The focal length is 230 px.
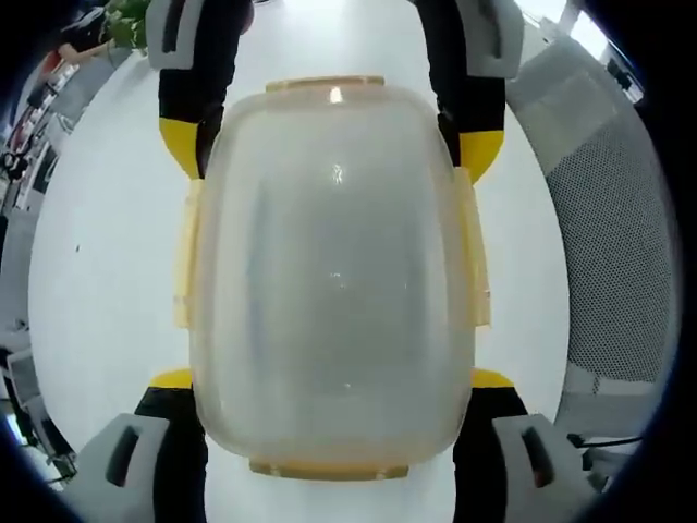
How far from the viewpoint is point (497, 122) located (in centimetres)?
6.2

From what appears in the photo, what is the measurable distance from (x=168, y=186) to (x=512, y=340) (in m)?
0.33

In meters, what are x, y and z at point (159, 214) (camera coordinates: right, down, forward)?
(-0.171, -0.048, 0.166)

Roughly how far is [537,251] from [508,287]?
0.174 feet

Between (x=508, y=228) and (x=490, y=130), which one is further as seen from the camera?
(x=508, y=228)

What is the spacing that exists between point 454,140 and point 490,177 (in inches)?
4.83

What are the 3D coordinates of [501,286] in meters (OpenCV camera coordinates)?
(0.123, 0.016, 0.146)

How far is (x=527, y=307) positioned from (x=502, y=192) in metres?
0.10

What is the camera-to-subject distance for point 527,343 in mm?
136

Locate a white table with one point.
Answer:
[98,272]

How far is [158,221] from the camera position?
0.539ft

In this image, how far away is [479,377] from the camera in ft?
0.28

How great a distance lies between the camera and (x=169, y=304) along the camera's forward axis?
151mm

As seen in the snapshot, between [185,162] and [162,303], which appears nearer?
[185,162]

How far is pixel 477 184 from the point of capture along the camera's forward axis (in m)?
0.16

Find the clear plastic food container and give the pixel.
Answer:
(332, 272)

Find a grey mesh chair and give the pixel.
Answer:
[610, 251]

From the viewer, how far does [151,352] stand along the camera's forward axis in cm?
14.4

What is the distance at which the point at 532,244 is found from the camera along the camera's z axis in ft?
0.49
